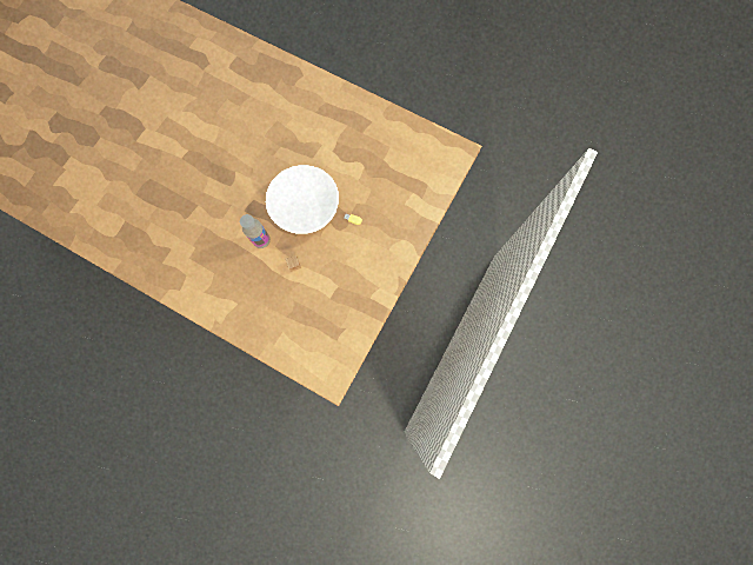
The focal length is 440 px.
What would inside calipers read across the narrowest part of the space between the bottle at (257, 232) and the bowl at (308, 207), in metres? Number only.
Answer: 0.026
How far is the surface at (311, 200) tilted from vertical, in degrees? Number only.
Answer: 88
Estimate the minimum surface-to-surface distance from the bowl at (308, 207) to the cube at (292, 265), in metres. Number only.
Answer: 0.049
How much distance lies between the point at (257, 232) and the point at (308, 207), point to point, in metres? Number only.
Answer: 0.160
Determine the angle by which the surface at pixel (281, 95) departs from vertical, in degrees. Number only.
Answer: 90
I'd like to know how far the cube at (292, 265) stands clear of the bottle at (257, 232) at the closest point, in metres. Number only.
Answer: 0.063
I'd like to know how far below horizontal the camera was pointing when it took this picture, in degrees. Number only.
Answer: 76
